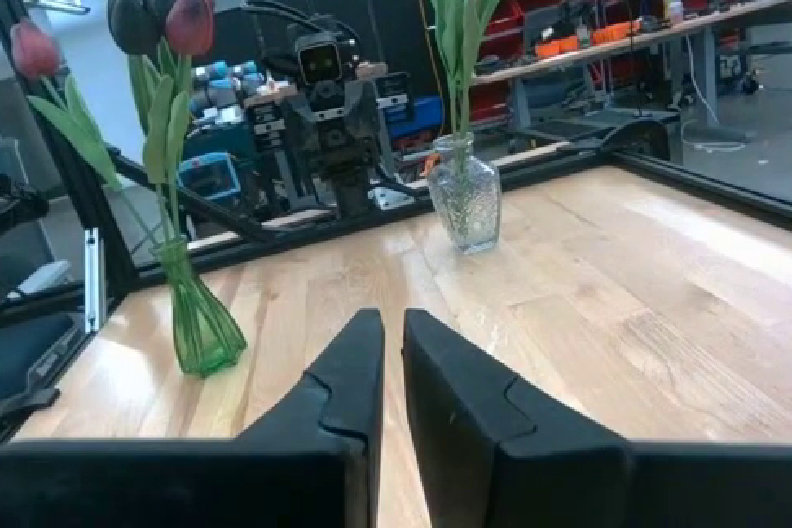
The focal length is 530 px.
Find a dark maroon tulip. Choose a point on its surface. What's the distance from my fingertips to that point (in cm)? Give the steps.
Where the fingertips would meet: pixel (395, 327), depth ≈ 10.9 cm
Dark maroon tulip: pixel (191, 17), depth ≈ 36.9 cm
Ahead = object depth - fingertip depth = 36.9 - 10.9 = 26.0 cm
Right of the fingertips ≈ -11.8 cm
Down from the fingertips ≈ -17.4 cm
Distance = √(ahead² + right² + down²) = √(26.0² + (-11.8)² + (-17.4)²) = 33.4 cm
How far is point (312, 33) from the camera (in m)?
0.633
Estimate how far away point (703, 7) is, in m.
3.239
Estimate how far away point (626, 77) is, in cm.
435.5
